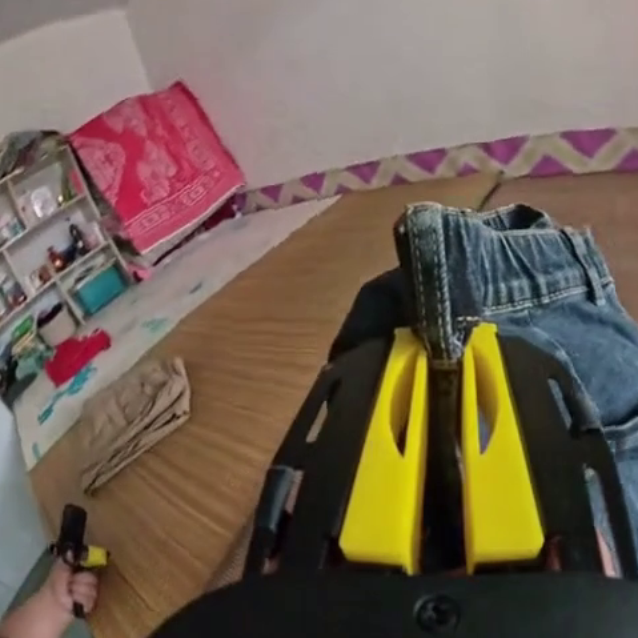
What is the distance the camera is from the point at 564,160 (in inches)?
60.64

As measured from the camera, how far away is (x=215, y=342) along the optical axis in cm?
144.9

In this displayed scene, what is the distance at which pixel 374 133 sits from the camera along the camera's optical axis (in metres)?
2.292

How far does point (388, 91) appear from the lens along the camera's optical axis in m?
2.062

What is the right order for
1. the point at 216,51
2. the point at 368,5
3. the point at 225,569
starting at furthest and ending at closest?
the point at 216,51 → the point at 368,5 → the point at 225,569

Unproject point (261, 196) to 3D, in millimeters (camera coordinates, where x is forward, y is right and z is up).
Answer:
(3279, -536, 1043)

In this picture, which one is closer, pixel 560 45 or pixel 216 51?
pixel 560 45

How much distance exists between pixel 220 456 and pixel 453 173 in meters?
1.928

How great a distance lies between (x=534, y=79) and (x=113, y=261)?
3339 mm

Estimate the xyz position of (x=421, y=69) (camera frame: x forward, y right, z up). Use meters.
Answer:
(1.857, 0.485, 1.433)

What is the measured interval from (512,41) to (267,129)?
1.917 meters

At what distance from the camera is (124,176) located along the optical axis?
9.156ft

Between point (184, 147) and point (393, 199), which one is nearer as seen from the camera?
point (393, 199)

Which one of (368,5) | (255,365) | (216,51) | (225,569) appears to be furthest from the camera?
(216,51)

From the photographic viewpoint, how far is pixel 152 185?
2.919m

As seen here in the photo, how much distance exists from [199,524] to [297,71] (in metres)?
2.638

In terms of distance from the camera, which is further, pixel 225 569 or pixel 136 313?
pixel 136 313

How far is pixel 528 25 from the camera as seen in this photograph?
135.5cm

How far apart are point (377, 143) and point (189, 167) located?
165.5 centimetres

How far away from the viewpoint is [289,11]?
2.096 m

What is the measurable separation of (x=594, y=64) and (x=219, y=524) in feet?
7.504

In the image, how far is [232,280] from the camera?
199.0cm

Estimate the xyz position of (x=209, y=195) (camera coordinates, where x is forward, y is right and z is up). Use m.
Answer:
(3.176, -0.970, 1.020)
